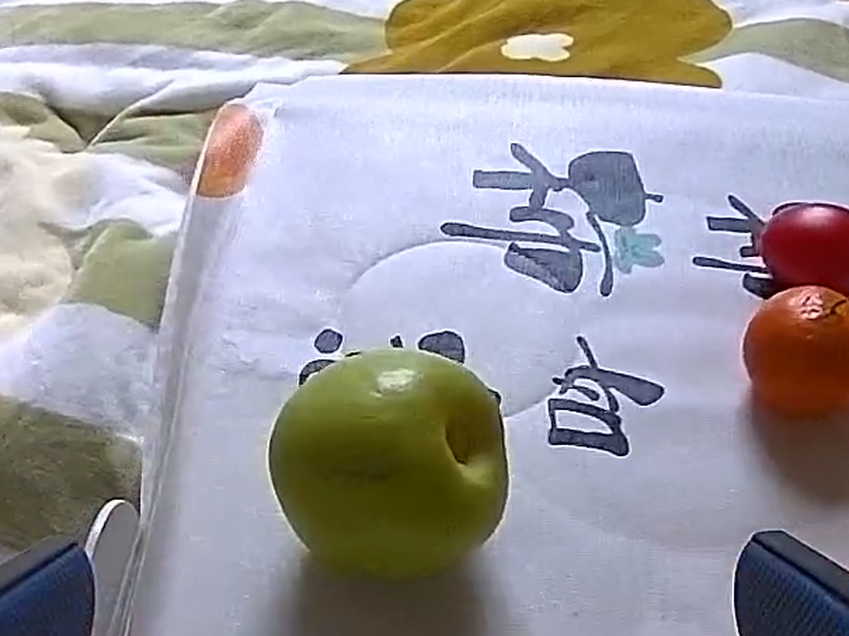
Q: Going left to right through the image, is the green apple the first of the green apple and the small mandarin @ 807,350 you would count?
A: yes
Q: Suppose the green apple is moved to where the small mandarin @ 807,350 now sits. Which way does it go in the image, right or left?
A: right
